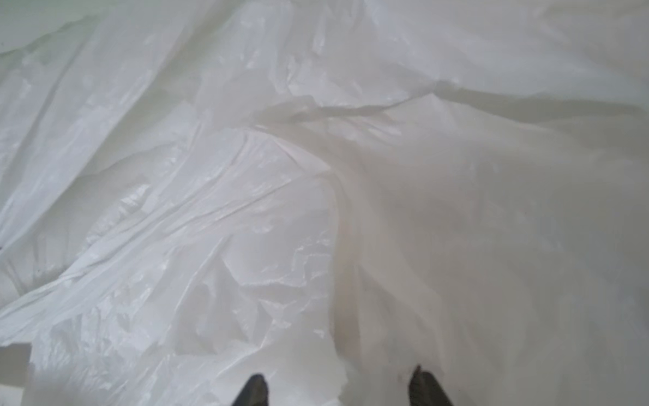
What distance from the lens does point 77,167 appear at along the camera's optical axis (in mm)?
101

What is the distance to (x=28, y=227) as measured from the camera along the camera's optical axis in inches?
4.17

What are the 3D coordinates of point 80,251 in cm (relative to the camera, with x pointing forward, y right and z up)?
(13.9, -8.9, -1.6)

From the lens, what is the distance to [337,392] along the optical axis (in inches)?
5.39

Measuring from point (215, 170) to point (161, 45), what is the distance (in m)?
0.040

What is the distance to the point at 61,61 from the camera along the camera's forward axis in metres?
0.098

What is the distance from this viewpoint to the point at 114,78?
0.095 m

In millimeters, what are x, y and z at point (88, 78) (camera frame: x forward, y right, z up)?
(96, -61, 30)

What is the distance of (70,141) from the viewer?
3.87 inches

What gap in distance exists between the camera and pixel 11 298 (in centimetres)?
14.0

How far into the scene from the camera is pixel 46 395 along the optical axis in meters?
0.147

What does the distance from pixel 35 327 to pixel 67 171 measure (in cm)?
7.4

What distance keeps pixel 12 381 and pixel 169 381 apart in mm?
65

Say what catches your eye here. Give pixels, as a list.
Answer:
- plastic bag [314,151]

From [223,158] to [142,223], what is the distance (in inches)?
1.46
